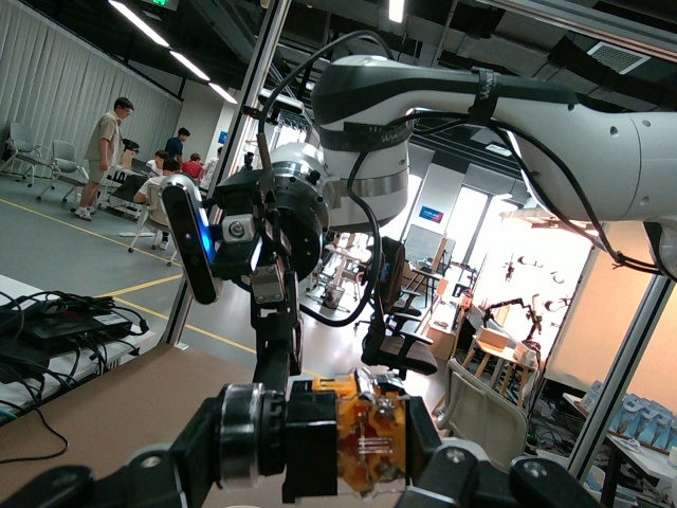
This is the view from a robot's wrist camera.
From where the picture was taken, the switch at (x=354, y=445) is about 13.5 centimeters away.
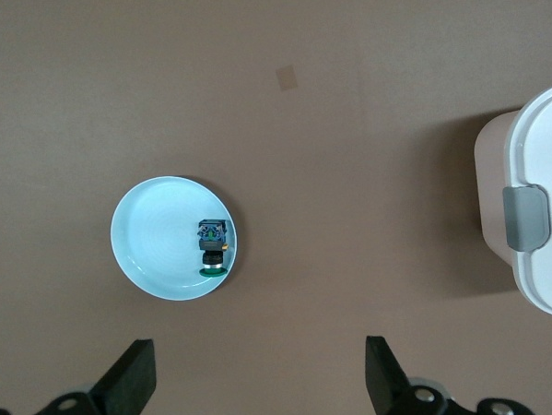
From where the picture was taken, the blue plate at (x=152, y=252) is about 53.7 centimeters away.
